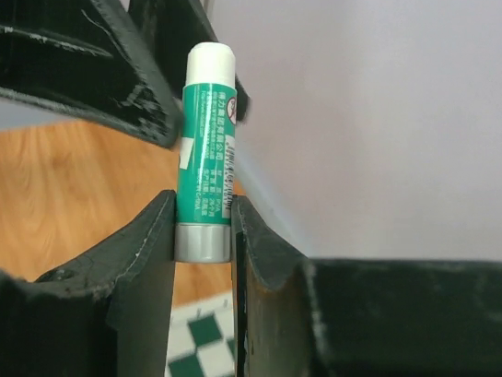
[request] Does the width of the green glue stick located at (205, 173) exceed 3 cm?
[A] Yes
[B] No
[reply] B
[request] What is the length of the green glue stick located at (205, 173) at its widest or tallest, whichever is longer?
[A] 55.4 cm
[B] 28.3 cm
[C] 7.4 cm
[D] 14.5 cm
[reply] C
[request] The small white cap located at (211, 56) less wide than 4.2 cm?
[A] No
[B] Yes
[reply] B
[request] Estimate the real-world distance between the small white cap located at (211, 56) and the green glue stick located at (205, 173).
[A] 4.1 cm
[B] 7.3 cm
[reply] A
